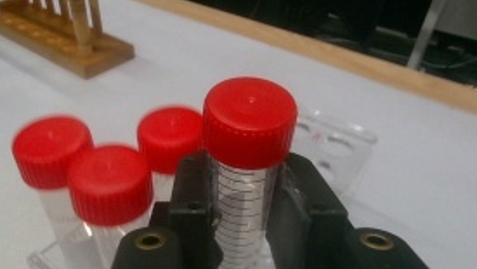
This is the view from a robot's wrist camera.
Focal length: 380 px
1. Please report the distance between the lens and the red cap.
0.068 m
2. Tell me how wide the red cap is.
0.017 m
